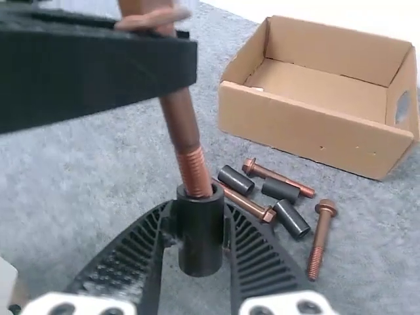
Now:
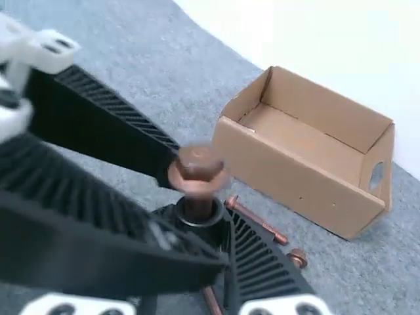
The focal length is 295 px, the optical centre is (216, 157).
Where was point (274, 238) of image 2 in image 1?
[300, 193]
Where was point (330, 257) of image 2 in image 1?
[363, 201]
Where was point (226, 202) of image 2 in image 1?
[244, 166]
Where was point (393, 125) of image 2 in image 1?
[413, 47]
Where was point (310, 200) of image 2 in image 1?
[332, 147]
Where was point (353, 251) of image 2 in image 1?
[387, 190]
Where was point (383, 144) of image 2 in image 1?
[405, 71]
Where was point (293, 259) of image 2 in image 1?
[322, 210]
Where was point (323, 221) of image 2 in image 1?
[349, 166]
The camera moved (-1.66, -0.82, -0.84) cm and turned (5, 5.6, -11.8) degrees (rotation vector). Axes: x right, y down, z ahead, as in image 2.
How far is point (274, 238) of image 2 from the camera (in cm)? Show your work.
In image 1: (300, 193)
Lens distortion: small
With the camera's turn undone = (300, 193) rotated by (-5, -5.6, 11.8) degrees = (259, 232)
Shift in x = 259 - 274 = -15 px
Pixels from centre = 259 - 216 = 43 px
Depth = (focal length * move right - pixels from centre * move ahead) / shift = (295 * (-1.66) - 43 * (-0.84)) / (-15) = (-489.7 - (-36.12)) / (-15) = -453.58 / (-15) = 30.2 cm
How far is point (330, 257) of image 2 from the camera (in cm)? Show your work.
In image 1: (363, 201)
Lens distortion: small
With the camera's turn undone = (363, 201) rotated by (-5, -5.6, 11.8) degrees = (317, 251)
Shift in x = 317 - 330 = -13 px
Pixels from centre = 317 - 216 = 101 px
Depth = (focal length * move right - pixels from centre * move ahead) / shift = (295 * (-1.66) - 101 * (-0.84)) / (-13) = (-489.7 - (-84.84)) / (-13) = -404.86 / (-13) = 31.1 cm
